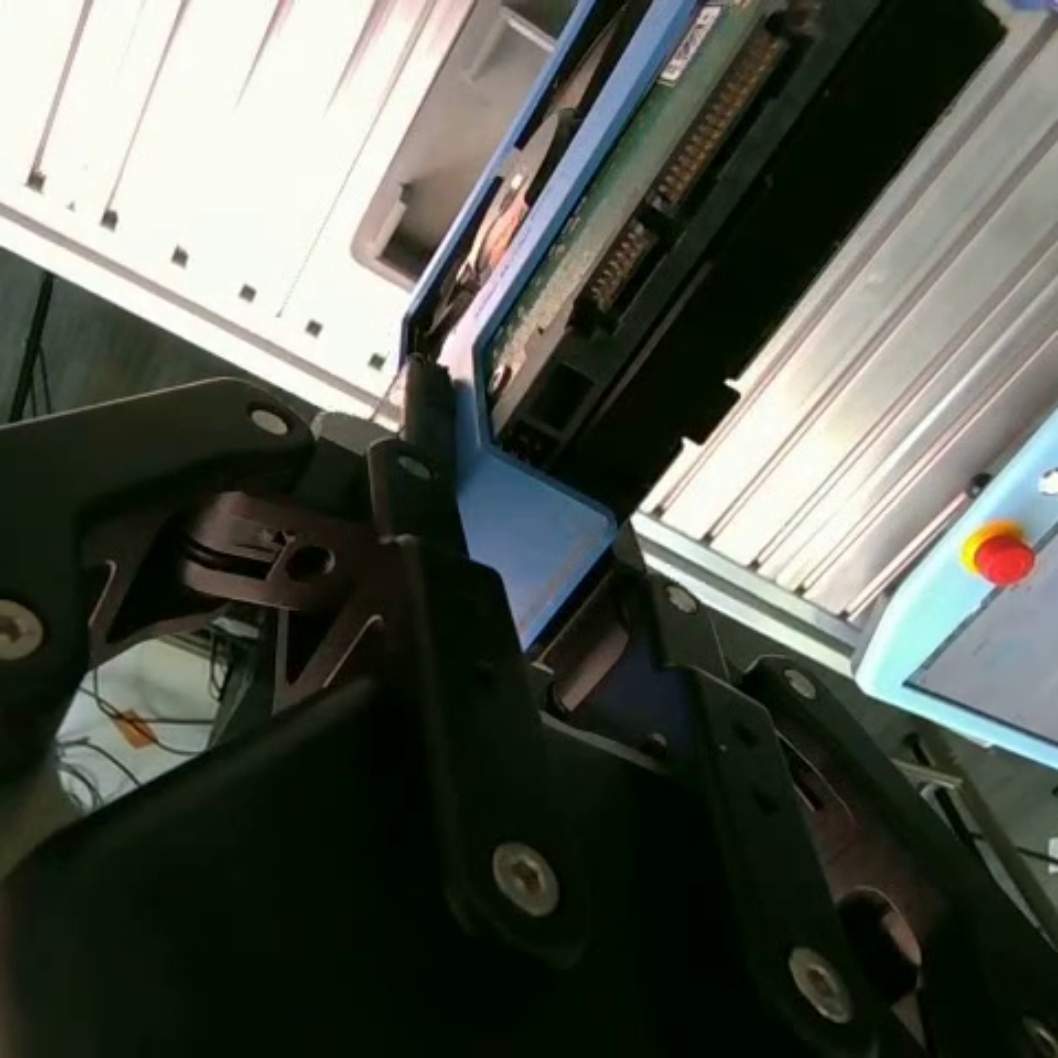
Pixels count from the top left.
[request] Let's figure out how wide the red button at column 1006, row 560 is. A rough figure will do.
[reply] Roughly 3 cm.
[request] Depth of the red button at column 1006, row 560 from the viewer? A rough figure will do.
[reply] Its depth is about 49 cm.
